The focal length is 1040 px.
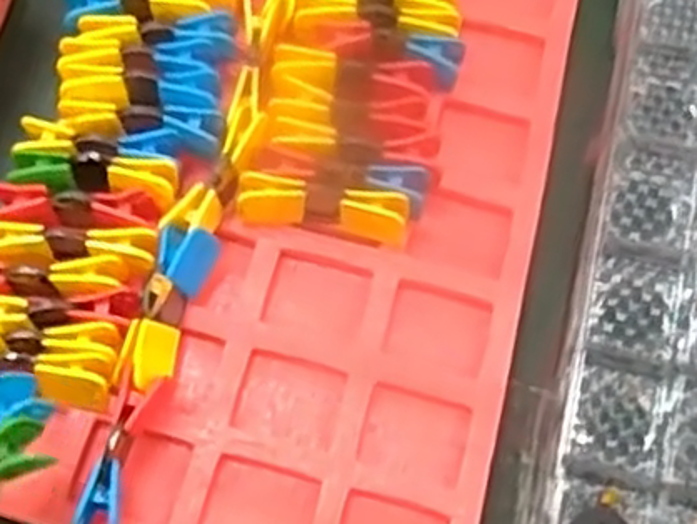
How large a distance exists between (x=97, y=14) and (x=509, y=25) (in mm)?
296

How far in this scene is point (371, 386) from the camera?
2.162 feet

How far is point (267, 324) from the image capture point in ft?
2.202

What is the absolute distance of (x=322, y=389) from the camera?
0.658 meters

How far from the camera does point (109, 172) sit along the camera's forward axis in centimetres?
65.6

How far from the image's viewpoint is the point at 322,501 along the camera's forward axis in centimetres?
62.4

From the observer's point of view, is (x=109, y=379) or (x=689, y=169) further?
(x=689, y=169)

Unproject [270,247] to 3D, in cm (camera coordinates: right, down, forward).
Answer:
(-5.2, -0.9, 68.5)

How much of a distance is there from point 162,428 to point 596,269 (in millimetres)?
287

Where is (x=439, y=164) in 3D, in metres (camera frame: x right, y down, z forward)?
(0.060, -0.066, 0.706)

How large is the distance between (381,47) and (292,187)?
120 mm

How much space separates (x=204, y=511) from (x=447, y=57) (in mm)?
343

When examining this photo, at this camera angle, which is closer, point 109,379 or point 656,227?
point 109,379

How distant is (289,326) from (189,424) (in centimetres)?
9.0

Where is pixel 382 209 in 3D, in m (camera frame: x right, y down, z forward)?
(0.021, -0.034, 0.673)

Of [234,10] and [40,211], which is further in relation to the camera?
[234,10]

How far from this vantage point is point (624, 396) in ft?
2.118

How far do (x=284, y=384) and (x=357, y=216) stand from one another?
118 mm

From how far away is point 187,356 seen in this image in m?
0.660

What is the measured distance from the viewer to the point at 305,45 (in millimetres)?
714

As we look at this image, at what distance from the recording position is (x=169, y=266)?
0.640m
